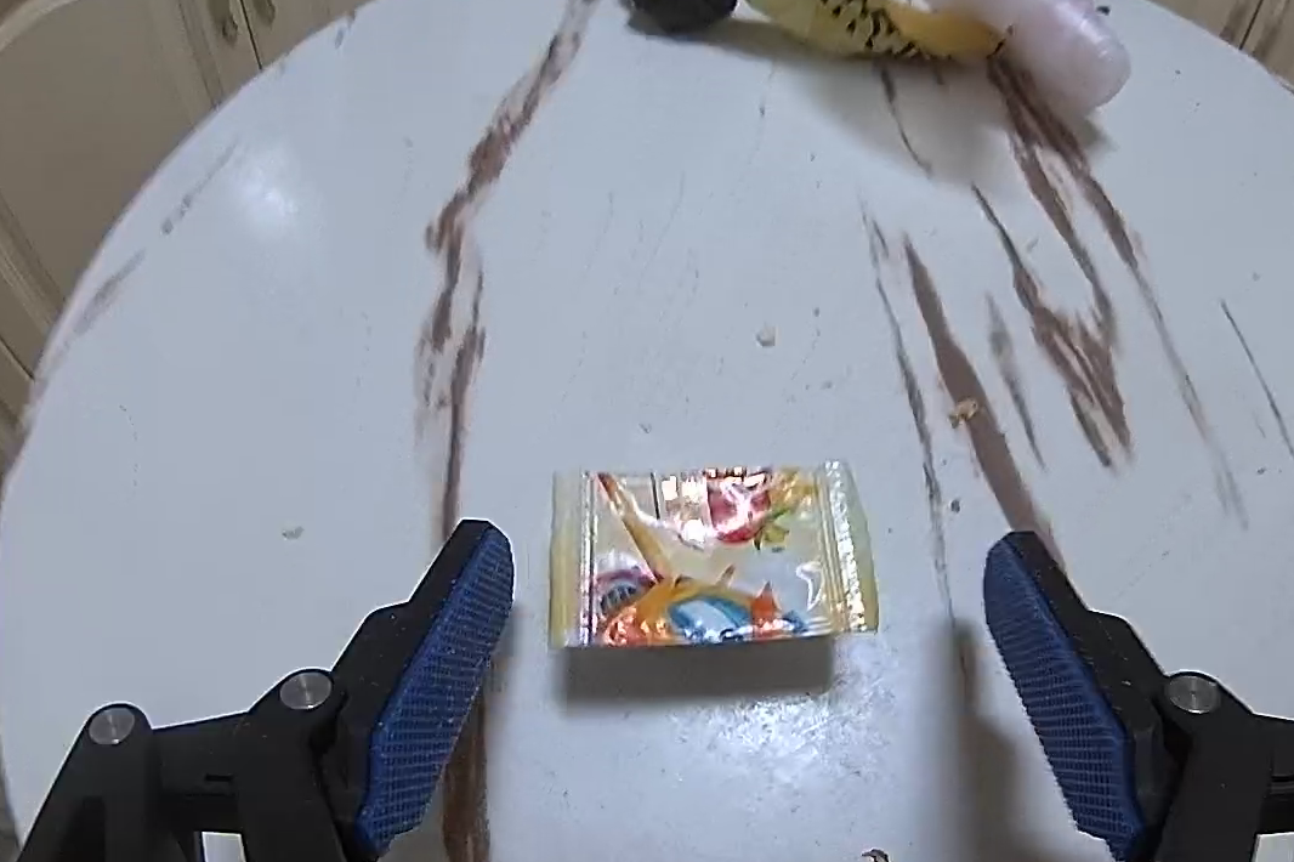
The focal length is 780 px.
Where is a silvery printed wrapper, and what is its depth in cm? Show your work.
Location: (713, 551)
Opposite edges: (552, 562), (867, 549)
Span in pixels = √((867 − 552)² + (562 − 549)²) = 315 px
True span ≈ 5.4 cm
Depth = focal length × true span / span in pixels = 780 × 5.4 / 315 = 13.4 cm
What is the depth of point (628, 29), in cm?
30.6
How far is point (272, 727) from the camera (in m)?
0.067
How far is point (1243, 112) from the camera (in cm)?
32.2
